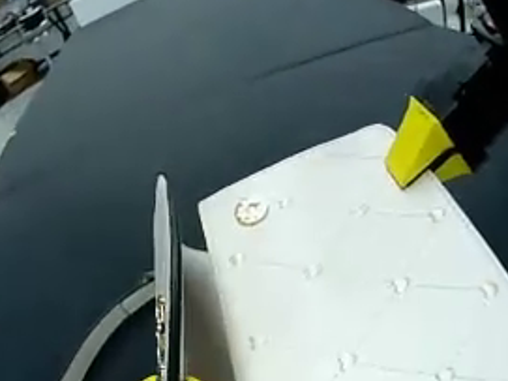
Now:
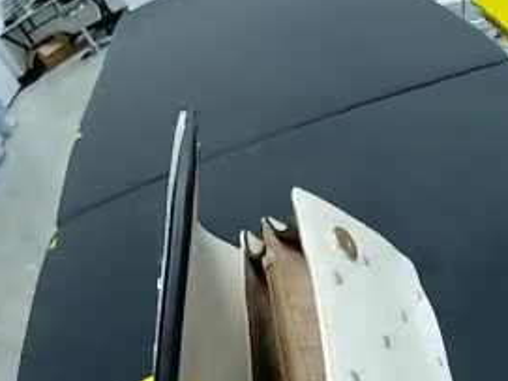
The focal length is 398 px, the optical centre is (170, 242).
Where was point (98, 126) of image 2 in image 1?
[33, 124]
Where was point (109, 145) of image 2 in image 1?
[38, 139]
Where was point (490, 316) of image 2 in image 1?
hidden
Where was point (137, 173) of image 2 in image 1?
[58, 158]
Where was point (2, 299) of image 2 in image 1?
out of view
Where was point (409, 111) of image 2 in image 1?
[324, 75]
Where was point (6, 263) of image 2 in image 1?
out of view
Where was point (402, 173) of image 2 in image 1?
[310, 126]
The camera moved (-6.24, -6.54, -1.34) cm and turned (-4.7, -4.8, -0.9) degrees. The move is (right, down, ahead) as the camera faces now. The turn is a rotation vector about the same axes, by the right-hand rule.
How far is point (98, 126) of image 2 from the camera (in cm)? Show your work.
In image 1: (33, 124)
Lens distortion: too large to triangulate
Estimated depth ≈ 69.4 cm
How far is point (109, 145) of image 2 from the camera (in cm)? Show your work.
In image 1: (38, 139)
Lens distortion: too large to triangulate
Estimated depth ≈ 61.9 cm
